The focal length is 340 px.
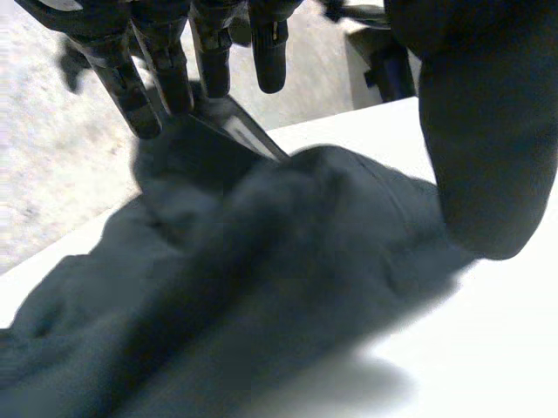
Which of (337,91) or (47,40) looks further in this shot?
(337,91)

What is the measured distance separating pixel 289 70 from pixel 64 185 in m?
0.84

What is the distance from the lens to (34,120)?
0.64 m

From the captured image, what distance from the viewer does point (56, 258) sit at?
550 mm

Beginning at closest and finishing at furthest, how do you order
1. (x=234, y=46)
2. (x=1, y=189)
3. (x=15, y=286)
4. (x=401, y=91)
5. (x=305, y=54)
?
(x=15, y=286) < (x=1, y=189) < (x=234, y=46) < (x=305, y=54) < (x=401, y=91)

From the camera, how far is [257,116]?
3.570 ft

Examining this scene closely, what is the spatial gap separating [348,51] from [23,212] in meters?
1.41

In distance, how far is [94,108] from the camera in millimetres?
719

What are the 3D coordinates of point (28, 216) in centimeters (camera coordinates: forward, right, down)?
(62.6, -46.4, 0.8)

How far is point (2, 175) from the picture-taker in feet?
1.97

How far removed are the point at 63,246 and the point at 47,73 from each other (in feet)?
1.12

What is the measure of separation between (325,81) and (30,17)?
1010 millimetres

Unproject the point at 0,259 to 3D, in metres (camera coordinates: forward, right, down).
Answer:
(0.595, -0.490, 0.084)

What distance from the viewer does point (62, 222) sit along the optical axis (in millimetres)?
669

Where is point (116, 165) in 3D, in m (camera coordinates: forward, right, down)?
(0.751, -0.360, -0.102)

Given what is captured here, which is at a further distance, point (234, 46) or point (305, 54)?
point (305, 54)

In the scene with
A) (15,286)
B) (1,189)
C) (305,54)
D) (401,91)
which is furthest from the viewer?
(401,91)

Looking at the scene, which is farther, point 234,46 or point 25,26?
point 234,46

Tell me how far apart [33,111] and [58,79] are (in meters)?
0.08

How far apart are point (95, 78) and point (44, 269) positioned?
1.392 ft

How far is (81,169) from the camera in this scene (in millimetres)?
697

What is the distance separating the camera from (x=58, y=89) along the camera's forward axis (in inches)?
26.34

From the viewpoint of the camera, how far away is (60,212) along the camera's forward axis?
0.67 metres
